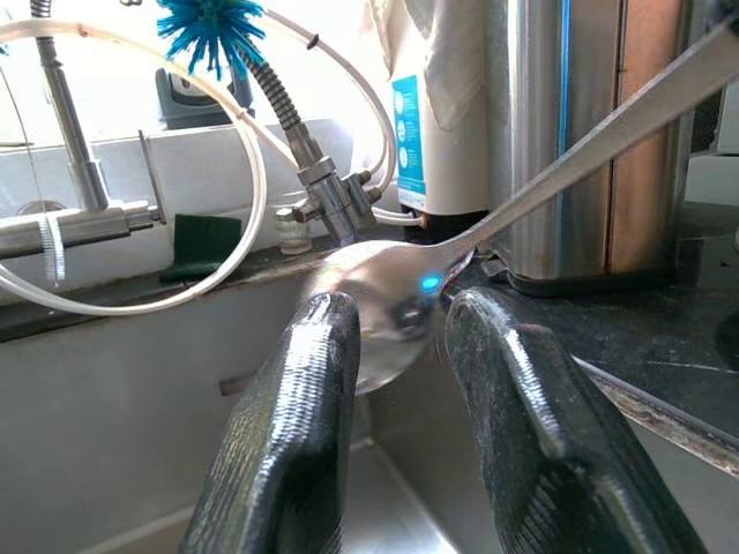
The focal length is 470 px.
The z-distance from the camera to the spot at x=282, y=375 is 6.5cm.
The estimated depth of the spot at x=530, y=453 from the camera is 6.1cm.
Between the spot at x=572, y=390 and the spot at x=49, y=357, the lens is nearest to the spot at x=572, y=390.
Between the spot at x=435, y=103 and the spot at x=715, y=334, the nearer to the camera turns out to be the spot at x=715, y=334.
